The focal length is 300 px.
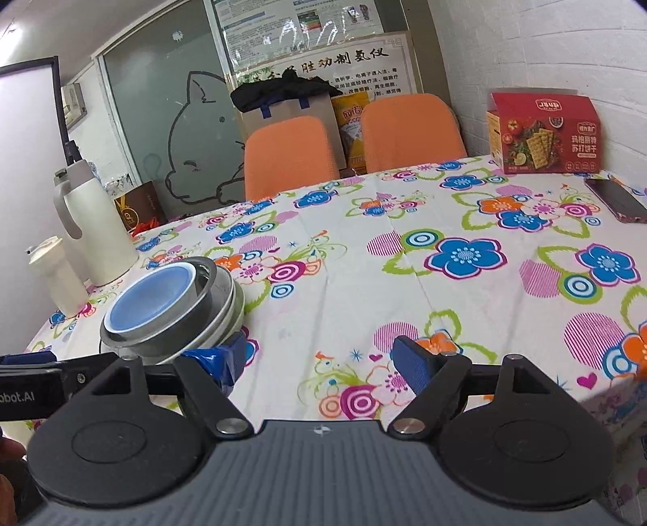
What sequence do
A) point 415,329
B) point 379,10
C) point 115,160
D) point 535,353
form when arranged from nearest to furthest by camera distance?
point 535,353
point 415,329
point 379,10
point 115,160

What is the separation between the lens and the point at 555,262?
24.7cm

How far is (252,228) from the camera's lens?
20.80 inches

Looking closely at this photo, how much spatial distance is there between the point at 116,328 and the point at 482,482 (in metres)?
0.303

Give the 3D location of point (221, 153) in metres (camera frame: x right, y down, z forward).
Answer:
(-0.586, -0.641, 1.578)

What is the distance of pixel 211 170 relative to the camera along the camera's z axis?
5.369 feet

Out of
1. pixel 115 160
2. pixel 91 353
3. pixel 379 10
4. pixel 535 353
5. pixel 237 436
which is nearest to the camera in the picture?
pixel 237 436

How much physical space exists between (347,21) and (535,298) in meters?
1.498

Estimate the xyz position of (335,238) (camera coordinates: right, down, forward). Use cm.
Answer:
(1.5, -3.7, 41.4)

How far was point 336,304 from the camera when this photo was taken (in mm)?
293

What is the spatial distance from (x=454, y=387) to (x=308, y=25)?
5.286 feet

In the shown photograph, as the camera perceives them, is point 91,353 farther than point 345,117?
No

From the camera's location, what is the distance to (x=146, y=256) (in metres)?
0.569

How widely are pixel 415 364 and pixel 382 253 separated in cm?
25.1

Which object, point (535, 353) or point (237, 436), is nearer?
point (237, 436)

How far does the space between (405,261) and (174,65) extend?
5.762 feet

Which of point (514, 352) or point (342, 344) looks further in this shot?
point (342, 344)

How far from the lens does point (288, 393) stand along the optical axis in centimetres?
21.4

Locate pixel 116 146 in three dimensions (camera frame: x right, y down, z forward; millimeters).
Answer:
(-1396, -799, 1563)

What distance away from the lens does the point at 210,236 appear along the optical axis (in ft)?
1.834

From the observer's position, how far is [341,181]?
2.123ft

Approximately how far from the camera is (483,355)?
0.194 meters

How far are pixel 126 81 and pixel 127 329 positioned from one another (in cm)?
193.1
